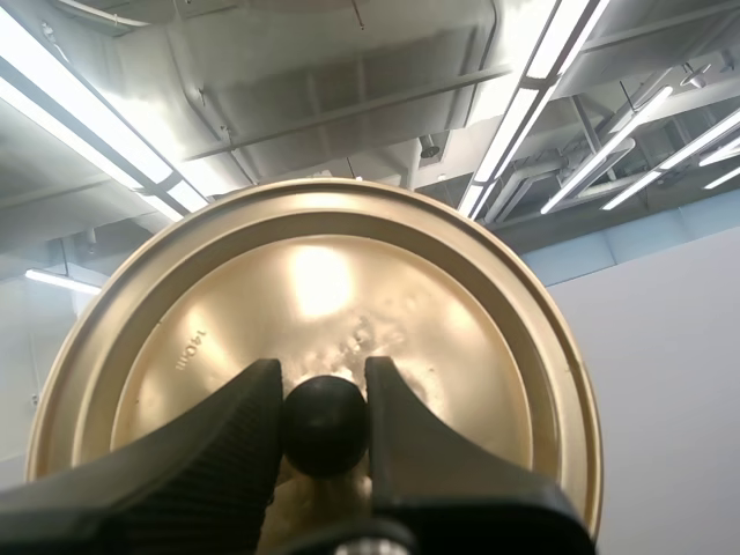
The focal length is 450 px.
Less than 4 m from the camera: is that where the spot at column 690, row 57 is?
Yes.
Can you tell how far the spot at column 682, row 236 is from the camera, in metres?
5.06 m.
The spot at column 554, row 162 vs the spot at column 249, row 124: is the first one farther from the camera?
Yes.
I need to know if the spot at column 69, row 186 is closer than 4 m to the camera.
Yes.
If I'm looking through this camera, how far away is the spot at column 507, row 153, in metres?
2.87 m.
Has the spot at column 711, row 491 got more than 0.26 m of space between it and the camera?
Yes.
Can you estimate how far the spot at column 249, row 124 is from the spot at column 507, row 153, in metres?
1.62 m.
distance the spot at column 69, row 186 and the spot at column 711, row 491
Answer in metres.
2.66 m.
